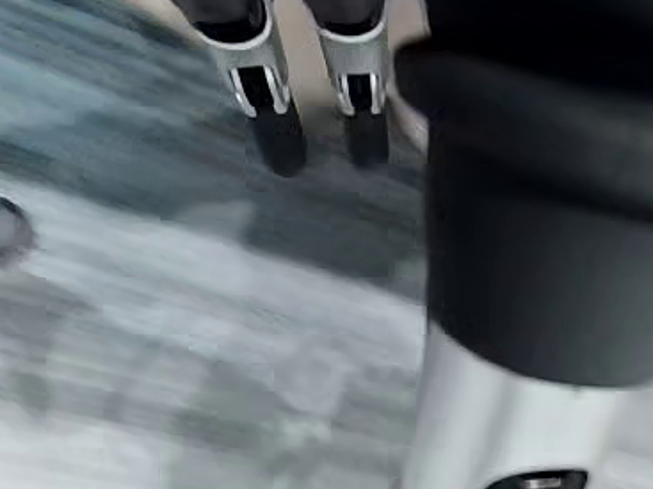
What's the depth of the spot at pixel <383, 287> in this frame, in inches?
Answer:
22.9 inches
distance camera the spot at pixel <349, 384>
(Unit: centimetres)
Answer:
56.3 centimetres
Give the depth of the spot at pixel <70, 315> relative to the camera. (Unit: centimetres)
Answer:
53.8 centimetres
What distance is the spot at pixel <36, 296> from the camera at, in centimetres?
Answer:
53.7 centimetres
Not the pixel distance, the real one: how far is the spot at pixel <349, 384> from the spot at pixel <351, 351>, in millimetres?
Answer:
36 millimetres
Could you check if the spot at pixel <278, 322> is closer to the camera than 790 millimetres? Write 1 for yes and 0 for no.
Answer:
1
